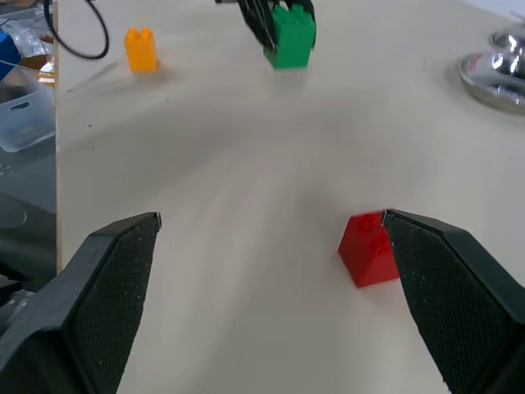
Would you mind estimating how wide the orange-yellow cube at (139, 43) is? A rough figure will do.
Approximately 3 cm.

Could you estimate how far the orange-yellow cube at (139, 43) is from the camera? A rough figure will do.
Approximately 37 cm.

How far off is the green cube at (294, 24) from the orange-yellow cube at (139, 43)? A rough figure will do.
Approximately 18 cm.

